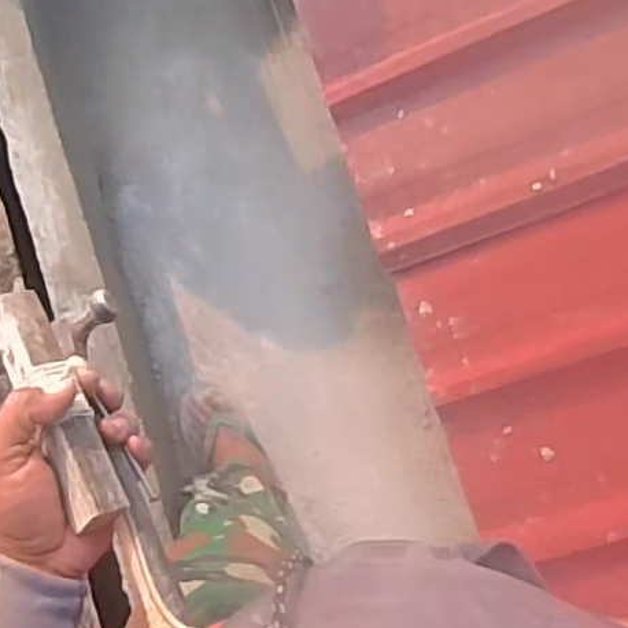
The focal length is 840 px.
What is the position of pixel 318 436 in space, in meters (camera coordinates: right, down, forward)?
(0.007, 0.217, 1.469)

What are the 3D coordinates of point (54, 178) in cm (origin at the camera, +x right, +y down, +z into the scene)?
(-41.4, -21.3, 132.6)

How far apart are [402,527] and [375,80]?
761mm

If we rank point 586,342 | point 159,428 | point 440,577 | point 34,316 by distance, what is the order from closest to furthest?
1. point 440,577
2. point 34,316
3. point 586,342
4. point 159,428

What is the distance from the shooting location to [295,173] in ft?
5.437

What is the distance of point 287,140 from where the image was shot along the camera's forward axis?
5.425 ft

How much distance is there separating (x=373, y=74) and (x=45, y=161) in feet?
1.750

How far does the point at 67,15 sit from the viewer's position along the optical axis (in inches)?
64.54

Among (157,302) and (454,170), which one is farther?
(157,302)

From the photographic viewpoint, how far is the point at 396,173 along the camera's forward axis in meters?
1.348

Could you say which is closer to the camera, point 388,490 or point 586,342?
point 586,342

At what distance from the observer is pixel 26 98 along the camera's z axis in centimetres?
135.1

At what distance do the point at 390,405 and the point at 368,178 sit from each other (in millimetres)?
409

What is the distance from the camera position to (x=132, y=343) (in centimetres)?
151.5

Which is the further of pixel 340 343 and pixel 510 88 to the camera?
pixel 340 343

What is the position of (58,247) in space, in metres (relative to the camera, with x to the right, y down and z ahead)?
(-0.402, -0.103, 1.300)

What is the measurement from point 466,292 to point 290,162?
1.736 ft

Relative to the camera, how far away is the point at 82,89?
1.595m

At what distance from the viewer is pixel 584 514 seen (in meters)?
1.237

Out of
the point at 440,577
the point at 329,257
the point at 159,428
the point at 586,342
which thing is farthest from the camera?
the point at 329,257

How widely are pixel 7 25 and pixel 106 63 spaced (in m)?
0.255

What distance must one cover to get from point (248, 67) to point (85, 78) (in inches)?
12.27

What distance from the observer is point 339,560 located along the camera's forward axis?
0.471m
